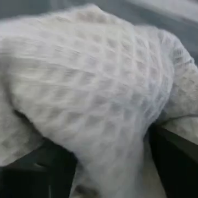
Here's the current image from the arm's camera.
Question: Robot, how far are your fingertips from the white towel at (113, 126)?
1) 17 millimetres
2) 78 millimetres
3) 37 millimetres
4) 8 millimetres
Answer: 3

